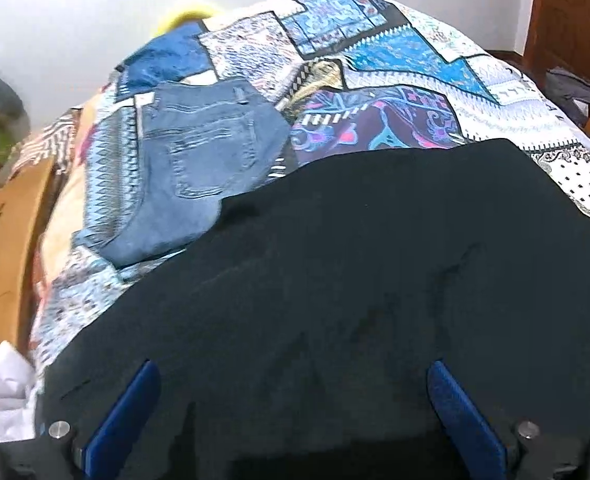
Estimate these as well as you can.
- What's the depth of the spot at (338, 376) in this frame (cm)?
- 12.5 cm
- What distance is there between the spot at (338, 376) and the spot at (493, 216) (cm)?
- 13.5 cm
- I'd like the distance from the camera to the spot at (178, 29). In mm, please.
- 594 mm
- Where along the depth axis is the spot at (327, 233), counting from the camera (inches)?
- 7.0 in
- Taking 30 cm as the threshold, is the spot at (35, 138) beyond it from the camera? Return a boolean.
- true
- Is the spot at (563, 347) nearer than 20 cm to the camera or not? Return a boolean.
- true
